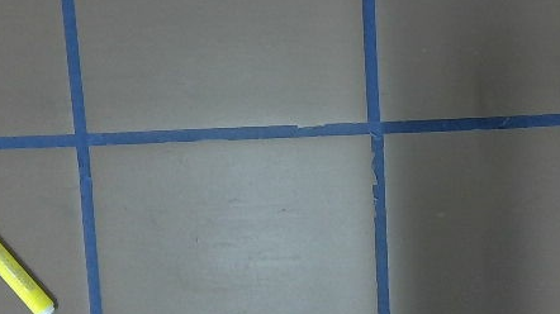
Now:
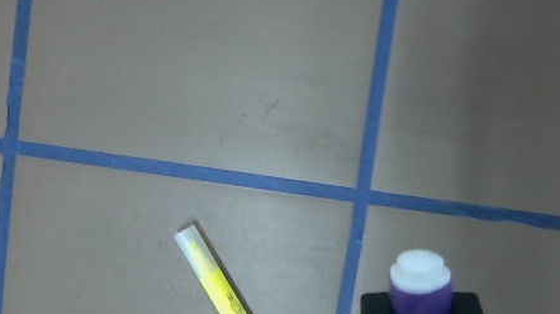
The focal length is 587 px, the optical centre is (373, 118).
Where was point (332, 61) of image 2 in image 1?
[30, 34]
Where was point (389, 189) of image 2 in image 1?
[101, 129]
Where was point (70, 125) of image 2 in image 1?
out of view
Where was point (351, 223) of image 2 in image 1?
[78, 165]
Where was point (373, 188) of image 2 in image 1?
[88, 131]
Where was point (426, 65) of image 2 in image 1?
[106, 22]
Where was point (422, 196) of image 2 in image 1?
[130, 132]
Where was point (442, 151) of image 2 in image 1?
[137, 91]
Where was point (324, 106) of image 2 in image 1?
[33, 73]
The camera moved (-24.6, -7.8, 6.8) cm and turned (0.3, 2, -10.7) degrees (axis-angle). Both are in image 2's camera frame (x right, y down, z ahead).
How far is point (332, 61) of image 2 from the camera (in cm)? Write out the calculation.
Same point in image 1: (30, 34)
Lens distortion: small
Without the rotation = (30, 34) rotated by (-0.3, -2, 10.7) degrees = (24, -30)
Disparity in x = 24 - 332 = -308 px
Pixels from centre = 24 - 373 = -349 px
Depth = (focal length * move right - pixels from centre * move ahead) / disparity = (587 * (-24.6) - (-349) * 6.8) / (-308) = (-14440.2 - (-2373.2)) / (-308) = -12067 / (-308) = 39.2 cm
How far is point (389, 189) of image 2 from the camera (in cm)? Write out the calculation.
Same point in image 1: (101, 129)
Lens distortion: small
Without the rotation = (101, 129) rotated by (-0.3, -2, 10.7) degrees = (78, 79)
Disparity in x = 78 - 389 = -311 px
Pixels from centre = 78 - 373 = -295 px
Depth = (focal length * move right - pixels from centre * move ahead) / disparity = (587 * (-24.6) - (-295) * 6.8) / (-311) = (-14440.2 - (-2006)) / (-311) = -12434.2 / (-311) = 40.0 cm
